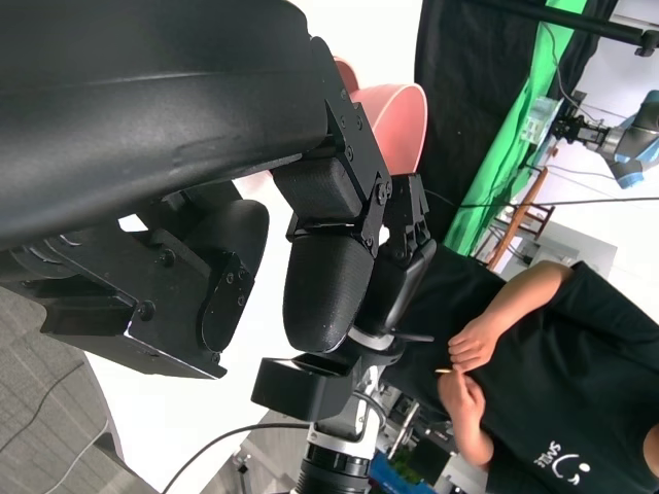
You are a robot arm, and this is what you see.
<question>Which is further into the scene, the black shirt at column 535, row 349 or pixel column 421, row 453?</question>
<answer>pixel column 421, row 453</answer>
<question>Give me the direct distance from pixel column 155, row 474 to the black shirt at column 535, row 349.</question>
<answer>2.3 feet</answer>
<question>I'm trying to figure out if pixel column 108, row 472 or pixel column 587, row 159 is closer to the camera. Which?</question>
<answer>pixel column 108, row 472</answer>
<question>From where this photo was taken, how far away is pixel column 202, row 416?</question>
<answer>1.7 feet</answer>
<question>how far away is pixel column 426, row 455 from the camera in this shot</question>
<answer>10.0 feet</answer>
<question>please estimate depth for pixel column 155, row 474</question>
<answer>1.6 feet</answer>
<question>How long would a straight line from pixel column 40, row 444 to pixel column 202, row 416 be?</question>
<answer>2.9 feet</answer>
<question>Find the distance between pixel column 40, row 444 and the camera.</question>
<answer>3.6 feet</answer>
